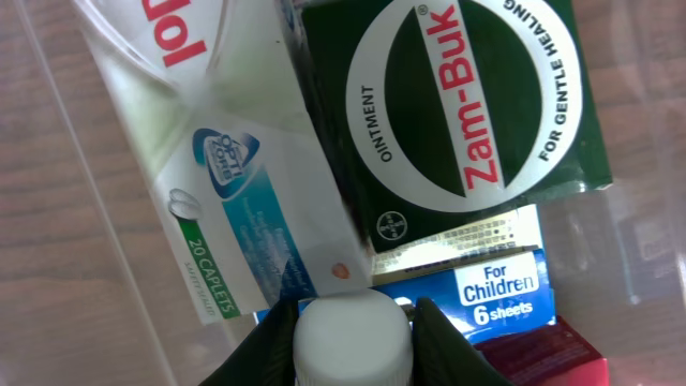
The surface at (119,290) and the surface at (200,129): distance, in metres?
0.117
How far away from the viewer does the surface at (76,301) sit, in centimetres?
15.7
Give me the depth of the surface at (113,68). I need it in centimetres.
8.0
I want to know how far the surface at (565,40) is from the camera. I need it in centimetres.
7.8
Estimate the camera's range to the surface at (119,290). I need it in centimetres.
15.5
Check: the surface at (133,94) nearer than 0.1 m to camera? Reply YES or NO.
YES
